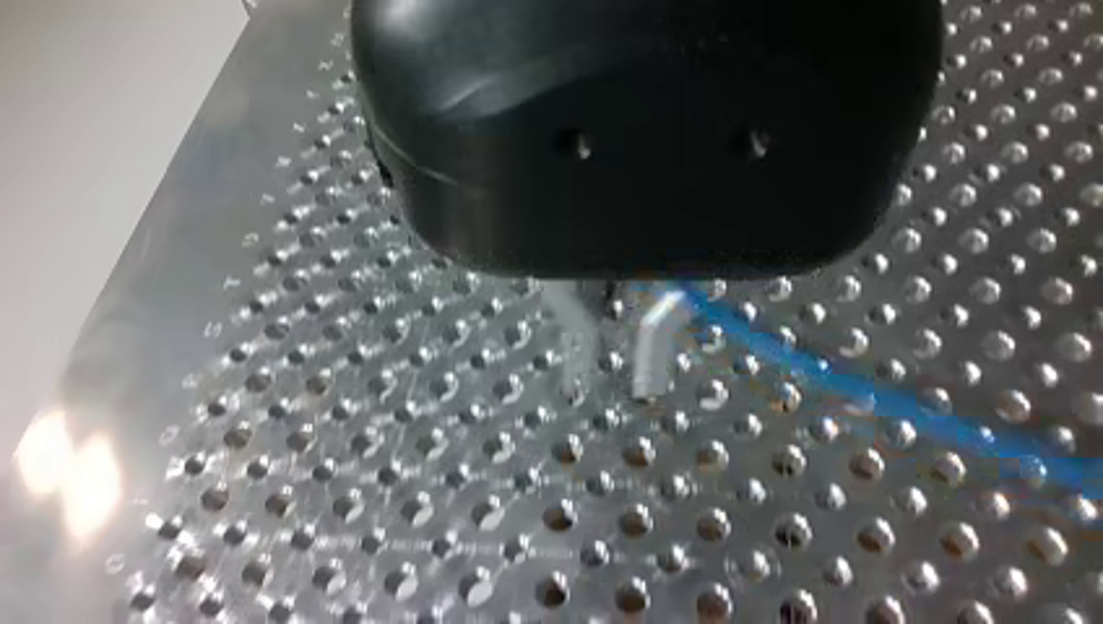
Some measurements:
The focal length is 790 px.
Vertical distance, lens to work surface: 8 inches
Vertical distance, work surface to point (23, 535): 0 inches
